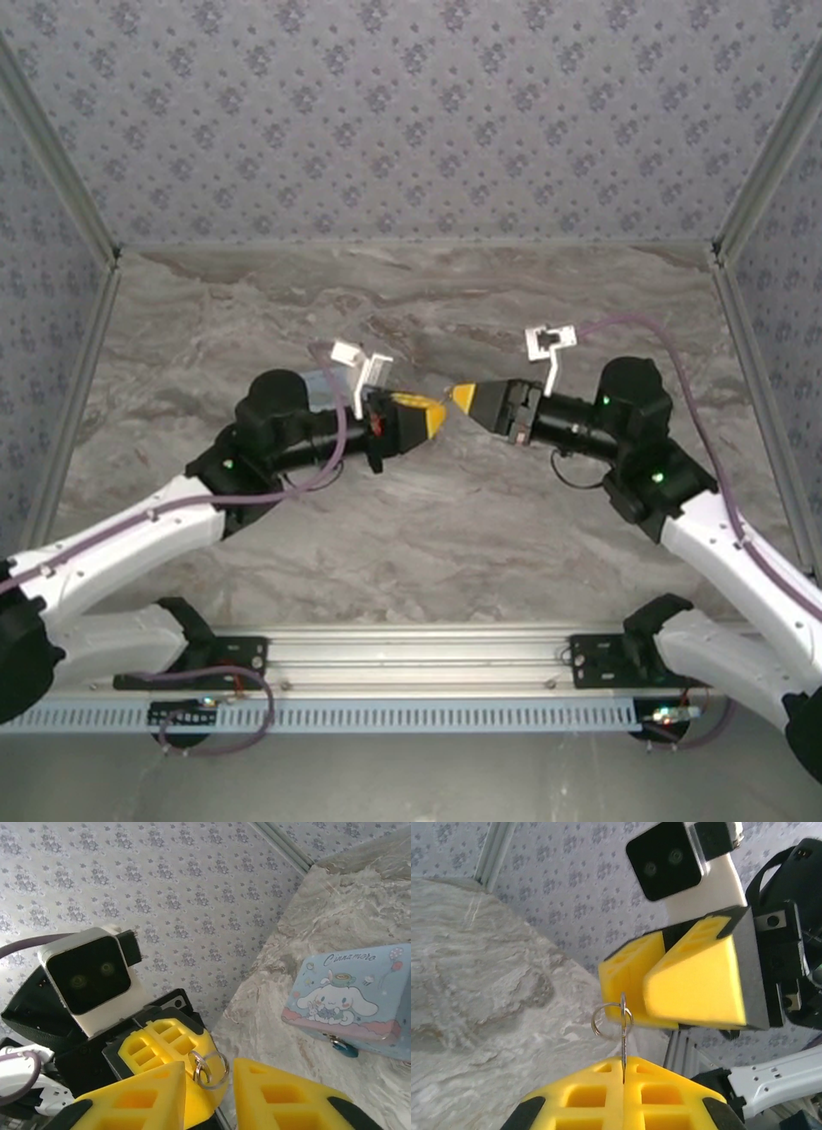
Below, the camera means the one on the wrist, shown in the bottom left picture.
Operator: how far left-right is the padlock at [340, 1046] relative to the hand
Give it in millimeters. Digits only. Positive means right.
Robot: 190
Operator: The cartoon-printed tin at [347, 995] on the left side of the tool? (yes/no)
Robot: no
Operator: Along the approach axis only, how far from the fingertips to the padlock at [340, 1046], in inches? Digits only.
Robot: 8.1
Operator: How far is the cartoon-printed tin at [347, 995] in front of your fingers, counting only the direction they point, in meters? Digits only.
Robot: 0.222
